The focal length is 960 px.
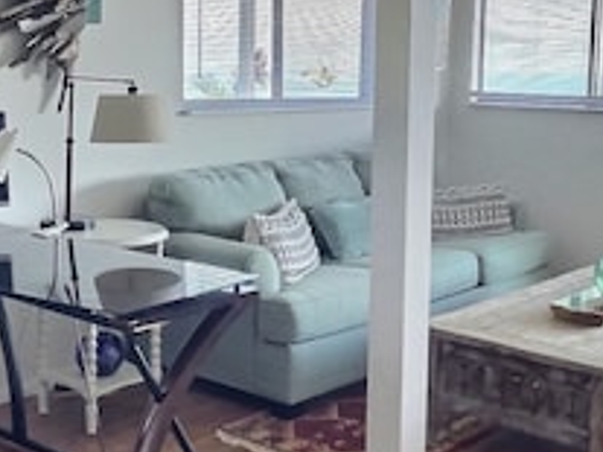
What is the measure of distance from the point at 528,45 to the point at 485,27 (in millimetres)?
322

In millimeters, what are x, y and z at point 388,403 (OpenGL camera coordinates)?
(246, -489, -2699)

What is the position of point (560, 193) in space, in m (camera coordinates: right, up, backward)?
(1.52, 0.19, -5.54)

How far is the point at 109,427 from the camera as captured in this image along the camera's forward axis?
356 centimetres

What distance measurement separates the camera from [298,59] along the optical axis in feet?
16.0

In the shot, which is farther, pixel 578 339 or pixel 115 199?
pixel 115 199

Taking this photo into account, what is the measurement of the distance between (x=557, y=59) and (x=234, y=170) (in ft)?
7.38

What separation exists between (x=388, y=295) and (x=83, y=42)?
185cm

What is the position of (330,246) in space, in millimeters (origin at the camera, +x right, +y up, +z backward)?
(133, -84, -4278)

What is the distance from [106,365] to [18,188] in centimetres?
76

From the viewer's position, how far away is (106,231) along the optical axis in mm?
3587

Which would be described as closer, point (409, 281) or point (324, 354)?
point (409, 281)

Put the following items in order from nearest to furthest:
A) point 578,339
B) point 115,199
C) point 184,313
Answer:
point 184,313, point 578,339, point 115,199

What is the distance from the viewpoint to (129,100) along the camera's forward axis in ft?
10.9

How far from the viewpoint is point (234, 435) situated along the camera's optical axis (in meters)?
3.47

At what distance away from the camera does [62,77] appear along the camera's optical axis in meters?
3.75

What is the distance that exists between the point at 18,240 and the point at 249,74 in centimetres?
177

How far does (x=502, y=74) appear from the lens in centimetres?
577

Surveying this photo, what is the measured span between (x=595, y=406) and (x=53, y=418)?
1.94m

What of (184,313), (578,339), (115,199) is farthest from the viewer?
(115,199)

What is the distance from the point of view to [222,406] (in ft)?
12.3

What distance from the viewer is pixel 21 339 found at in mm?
3787
